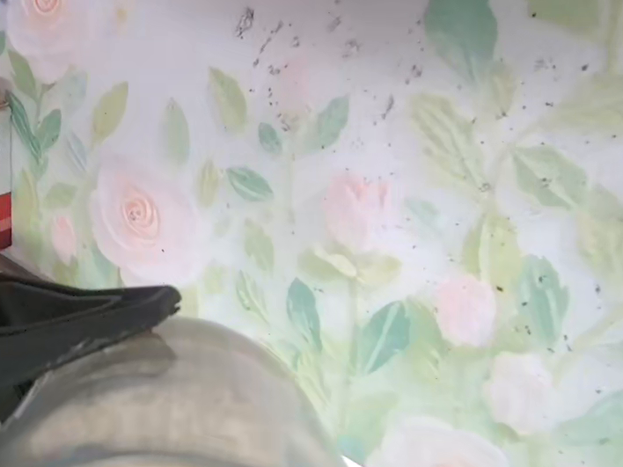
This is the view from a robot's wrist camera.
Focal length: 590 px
estimated depth of the spot at pixel (x=55, y=18)	43 centimeters.
the spot at pixel (x=318, y=61) z-depth	36 centimeters.
sensor-to-spot at pixel (x=393, y=365) distance	39 centimeters.
distant one of the spot at pixel (x=40, y=197), the spot at pixel (x=91, y=35)	The spot at pixel (x=40, y=197).
nearer of the spot at pixel (x=546, y=156) and the spot at pixel (x=368, y=402)	The spot at pixel (x=546, y=156).
3D distance between the spot at pixel (x=393, y=365) and the spot at pixel (x=546, y=156)	14 centimeters.
the spot at pixel (x=318, y=61)–the spot at pixel (x=91, y=35) distance	18 centimeters.
